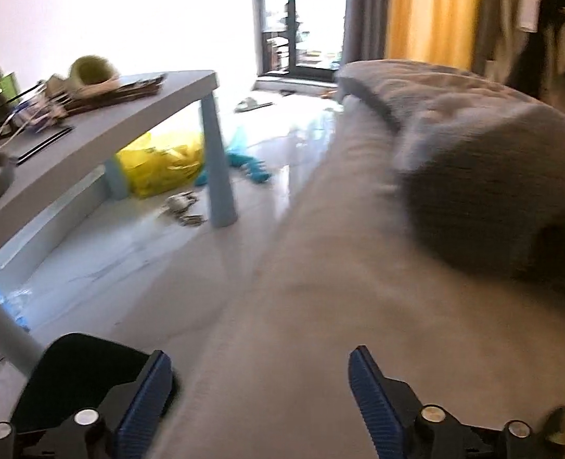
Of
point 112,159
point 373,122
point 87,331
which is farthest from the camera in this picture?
point 112,159

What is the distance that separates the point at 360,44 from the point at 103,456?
1.880 m

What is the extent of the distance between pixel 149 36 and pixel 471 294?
1413 millimetres

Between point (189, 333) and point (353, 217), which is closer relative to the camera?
point (353, 217)

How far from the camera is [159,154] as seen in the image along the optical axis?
103.3cm

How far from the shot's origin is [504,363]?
16.7 centimetres

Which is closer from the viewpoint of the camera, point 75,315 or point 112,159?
point 75,315

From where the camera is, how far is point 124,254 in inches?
33.82

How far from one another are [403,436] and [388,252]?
0.187 m

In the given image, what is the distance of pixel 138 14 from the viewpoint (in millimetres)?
978

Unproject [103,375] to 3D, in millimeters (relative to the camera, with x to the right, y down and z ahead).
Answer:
(-236, 189, 342)

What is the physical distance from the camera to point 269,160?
1256 mm

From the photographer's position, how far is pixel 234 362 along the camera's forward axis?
17.8cm

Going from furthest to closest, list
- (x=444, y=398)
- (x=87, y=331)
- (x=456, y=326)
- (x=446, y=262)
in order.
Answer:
(x=87, y=331) > (x=446, y=262) > (x=456, y=326) > (x=444, y=398)

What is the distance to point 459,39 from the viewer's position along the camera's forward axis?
127.2cm

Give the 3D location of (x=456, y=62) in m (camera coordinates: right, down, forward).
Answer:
(0.934, -0.922, 1.359)

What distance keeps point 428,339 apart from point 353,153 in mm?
264

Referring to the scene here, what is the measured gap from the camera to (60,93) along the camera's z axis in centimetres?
61.4

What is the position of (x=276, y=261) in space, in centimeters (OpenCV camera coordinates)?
(-0.5, 2.5, 25.2)

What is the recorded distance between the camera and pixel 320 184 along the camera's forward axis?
1.108ft

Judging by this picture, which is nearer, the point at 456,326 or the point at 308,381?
the point at 308,381

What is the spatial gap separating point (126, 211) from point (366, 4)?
153.7cm

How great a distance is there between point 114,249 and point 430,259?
35.22 inches
